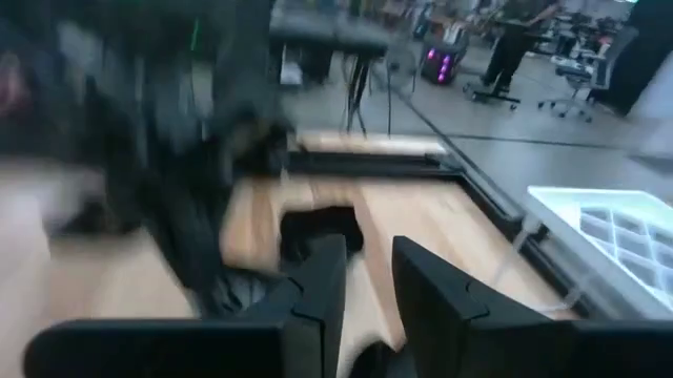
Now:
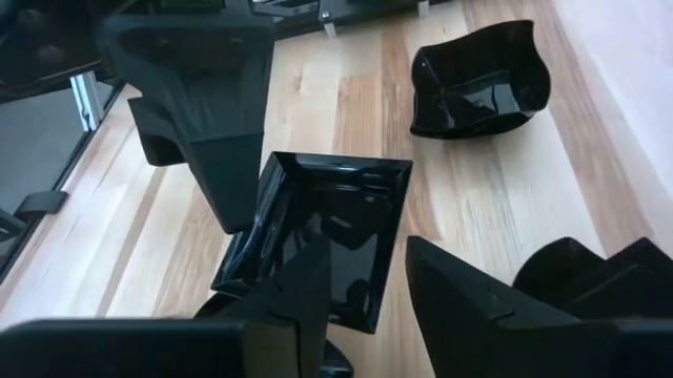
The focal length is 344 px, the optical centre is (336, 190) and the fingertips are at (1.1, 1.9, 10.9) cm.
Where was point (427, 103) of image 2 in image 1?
[289, 246]
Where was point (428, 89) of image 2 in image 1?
[290, 237]
